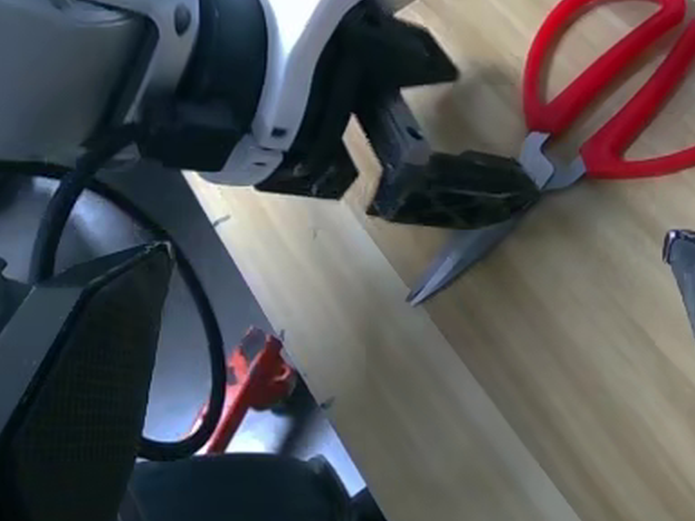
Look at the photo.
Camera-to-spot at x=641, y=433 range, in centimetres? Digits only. 23.9
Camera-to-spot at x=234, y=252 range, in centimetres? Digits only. 32.2
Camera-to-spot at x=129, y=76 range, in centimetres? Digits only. 18.5
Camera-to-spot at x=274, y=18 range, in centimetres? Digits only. 19.6
